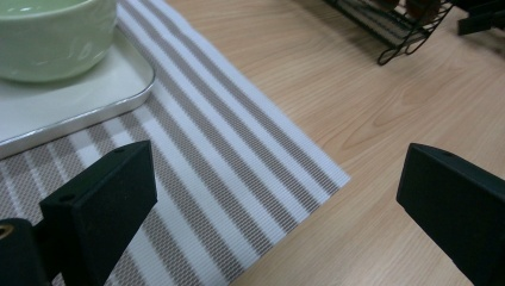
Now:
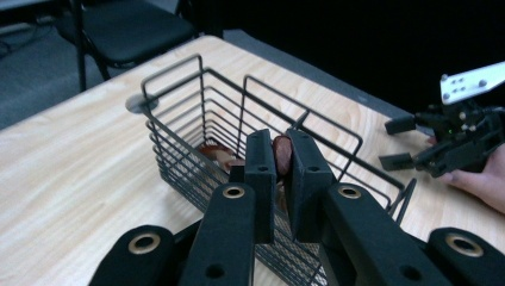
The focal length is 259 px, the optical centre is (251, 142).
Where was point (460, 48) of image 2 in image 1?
out of view
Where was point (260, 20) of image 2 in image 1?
out of view
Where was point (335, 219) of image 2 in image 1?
on the gripper
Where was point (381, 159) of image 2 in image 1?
[460, 22]
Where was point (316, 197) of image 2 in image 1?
on the gripper
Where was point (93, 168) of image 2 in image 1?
out of view
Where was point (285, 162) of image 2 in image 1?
moved
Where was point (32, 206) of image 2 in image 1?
out of view
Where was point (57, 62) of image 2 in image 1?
out of view
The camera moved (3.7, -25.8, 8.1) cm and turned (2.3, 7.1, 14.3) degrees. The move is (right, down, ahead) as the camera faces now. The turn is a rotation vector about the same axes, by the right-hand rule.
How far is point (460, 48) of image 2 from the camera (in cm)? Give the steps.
In image 1: out of view, so can't triangulate
Estimated depth ~ 97.4 cm
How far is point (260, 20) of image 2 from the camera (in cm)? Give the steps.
In image 1: out of view, so can't triangulate
Estimated depth ~ 139.4 cm
